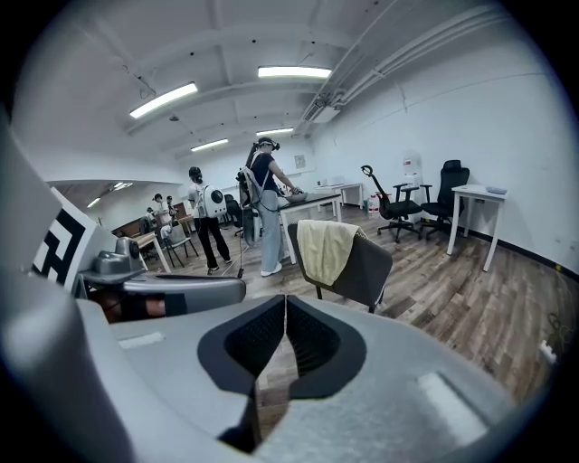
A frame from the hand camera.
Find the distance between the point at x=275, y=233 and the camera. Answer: 4.8 feet
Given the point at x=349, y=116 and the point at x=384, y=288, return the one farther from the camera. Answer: the point at x=349, y=116
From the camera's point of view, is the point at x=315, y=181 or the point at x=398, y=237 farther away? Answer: the point at x=315, y=181
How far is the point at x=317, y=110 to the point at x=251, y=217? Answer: 11.8 feet
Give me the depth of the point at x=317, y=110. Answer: 9.6 feet
